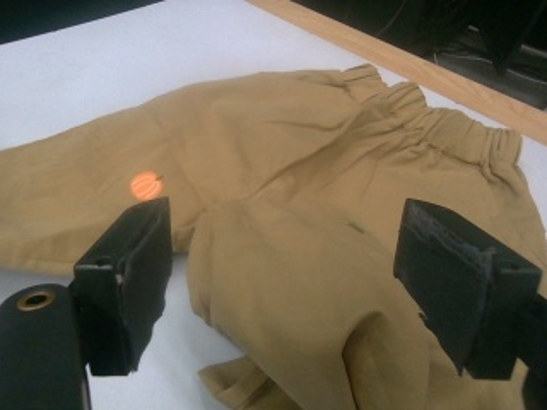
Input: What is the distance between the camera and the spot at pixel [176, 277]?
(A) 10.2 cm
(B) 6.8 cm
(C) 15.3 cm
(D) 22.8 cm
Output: D
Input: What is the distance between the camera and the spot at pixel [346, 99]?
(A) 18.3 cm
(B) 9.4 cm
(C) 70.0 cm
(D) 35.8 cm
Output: D
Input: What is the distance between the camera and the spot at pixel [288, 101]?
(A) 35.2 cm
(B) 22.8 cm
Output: A
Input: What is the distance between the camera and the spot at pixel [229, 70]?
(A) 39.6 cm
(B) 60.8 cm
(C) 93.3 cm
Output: A
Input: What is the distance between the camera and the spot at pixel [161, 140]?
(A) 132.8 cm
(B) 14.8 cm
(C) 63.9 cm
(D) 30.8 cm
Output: D
